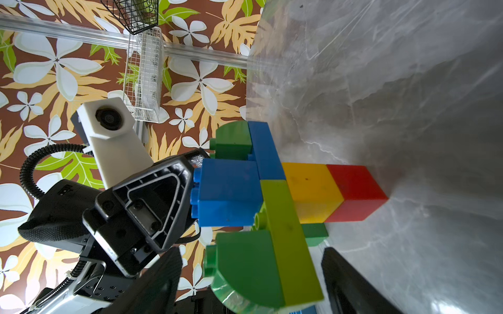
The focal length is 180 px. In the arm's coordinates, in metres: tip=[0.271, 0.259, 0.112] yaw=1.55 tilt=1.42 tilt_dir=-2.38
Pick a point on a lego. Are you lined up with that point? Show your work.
Lego: at (317, 195)
Spot straight below the gripper: (407, 251)
Gap right in the picture ≈ -0.007 m
Gap up in the picture ≈ 0.032 m
Picture right, in the arm's axes = (cos(yaw), sin(yaw)) = (cos(1.55), sin(1.55)) = (0.021, 1.000)
Picture up, in the arm's axes = (-sin(yaw), cos(yaw)) = (-1.000, 0.021)
Move = gap right · picture right + gap up · picture up = -0.007 · (0.021, 1.000) + 0.032 · (-1.000, 0.021) = (-0.032, -0.006) m
Target = tip + move = (0.271, 0.259) + (-0.032, -0.006) = (0.239, 0.253) m
Distance to move = √((-0.032)² + (-0.006)²) = 0.033 m
Lined up (within 0.02 m)? 0.033 ≥ 0.02, so no
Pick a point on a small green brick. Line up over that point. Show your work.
Small green brick: at (231, 144)
Spot straight below the gripper: (407, 251)
Gap right in the picture ≈ -0.026 m
Gap up in the picture ≈ 0.069 m
Picture right, in the arm's axes = (cos(yaw), sin(yaw)) = (cos(1.55), sin(1.55)) = (0.021, 1.000)
Picture up, in the arm's axes = (-sin(yaw), cos(yaw)) = (-1.000, 0.021)
Move = gap right · picture right + gap up · picture up = -0.026 · (0.021, 1.000) + 0.069 · (-1.000, 0.021) = (-0.070, -0.025) m
Target = tip + move = (0.271, 0.259) + (-0.070, -0.025) = (0.201, 0.234) m
Distance to move = √((-0.070)² + (-0.025)²) = 0.074 m
Already lined up (within 0.02 m)? 0.074 ≥ 0.02, so no
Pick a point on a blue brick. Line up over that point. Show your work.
Blue brick: at (226, 194)
Spot straight below the gripper: (407, 251)
Gap right in the picture ≈ -0.005 m
Gap up in the picture ≈ 0.031 m
Picture right, in the arm's axes = (cos(yaw), sin(yaw)) = (cos(1.55), sin(1.55)) = (0.021, 1.000)
Picture up, in the arm's axes = (-sin(yaw), cos(yaw)) = (-1.000, 0.021)
Move = gap right · picture right + gap up · picture up = -0.005 · (0.021, 1.000) + 0.031 · (-1.000, 0.021) = (-0.031, -0.004) m
Target = tip + move = (0.271, 0.259) + (-0.031, -0.004) = (0.240, 0.255) m
Distance to move = √((-0.031)² + (-0.004)²) = 0.031 m
Already lined up (within 0.02 m)? 0.031 ≥ 0.02, so no
